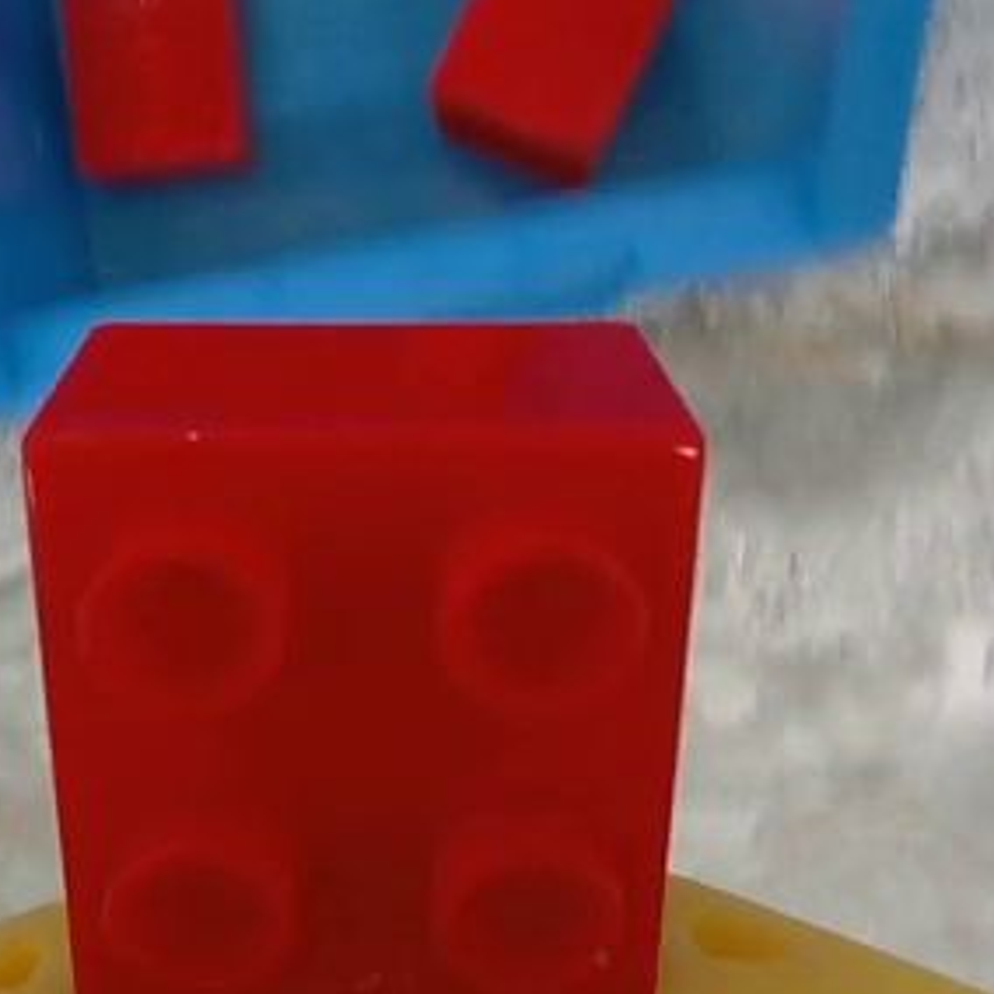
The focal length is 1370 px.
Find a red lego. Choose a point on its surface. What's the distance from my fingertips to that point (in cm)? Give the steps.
Where the fingertips would meet: pixel (356, 959), depth ≈ 9.3 cm
Red lego: pixel (362, 579), depth ≈ 6.2 cm
Forward = object depth - fingertip depth = 6.2 - 9.3 = -3.1 cm
Right of the fingertips ≈ 0.0 cm
Down from the fingertips ≈ -2.9 cm
Distance = sqrt(forward^2 + right^2 + down^2) = sqrt((-3.1)^2 + 0.0^2 + (-2.9)^2) = 4.2 cm
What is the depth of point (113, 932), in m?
0.066
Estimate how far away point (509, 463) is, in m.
0.061
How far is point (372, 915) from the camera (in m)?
0.067
